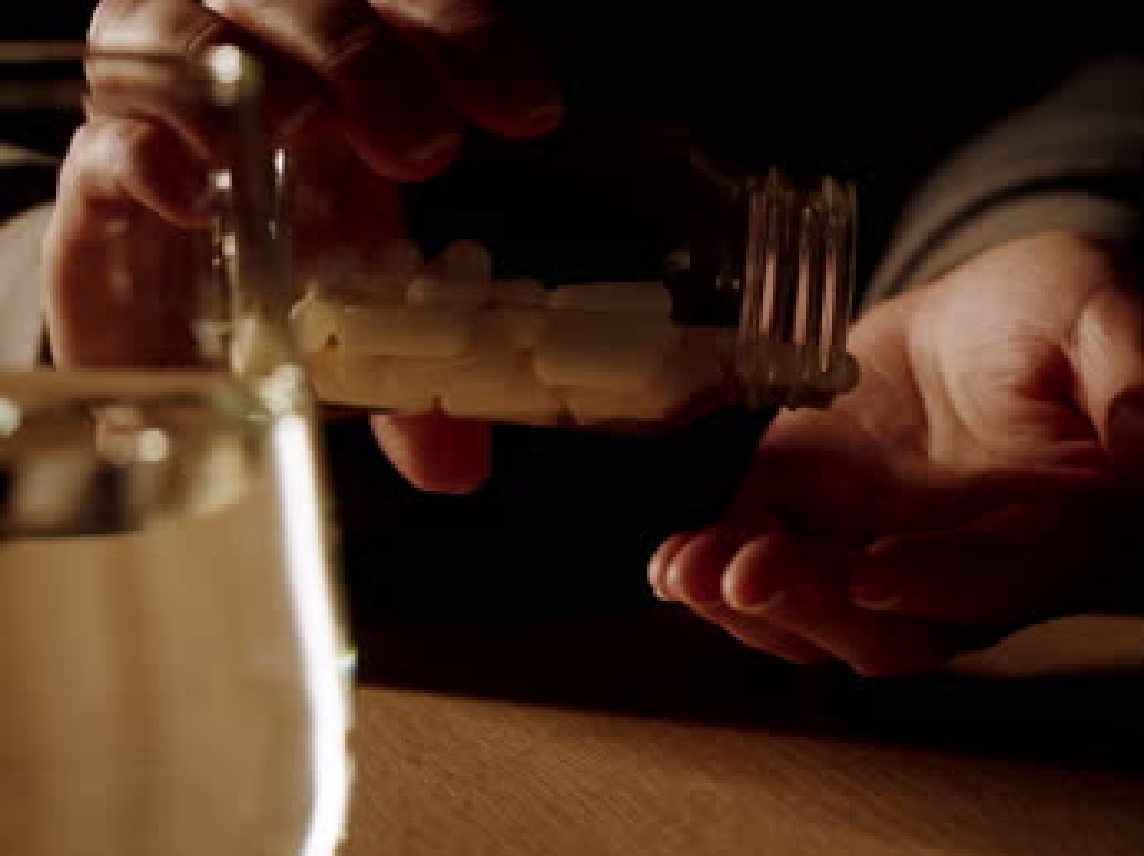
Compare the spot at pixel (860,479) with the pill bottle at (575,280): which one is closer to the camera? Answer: the pill bottle at (575,280)
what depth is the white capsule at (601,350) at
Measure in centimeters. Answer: ~38.6 centimeters
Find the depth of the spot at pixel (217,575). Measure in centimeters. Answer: ~24.0 centimeters
